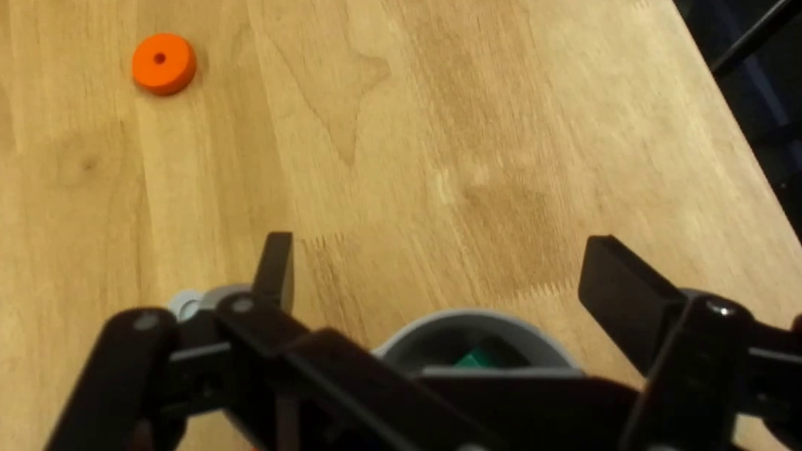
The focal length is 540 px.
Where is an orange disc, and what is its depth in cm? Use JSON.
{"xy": [165, 56], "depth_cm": 31.1}
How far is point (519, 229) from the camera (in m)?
0.263
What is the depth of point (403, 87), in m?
0.294
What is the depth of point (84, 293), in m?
0.286
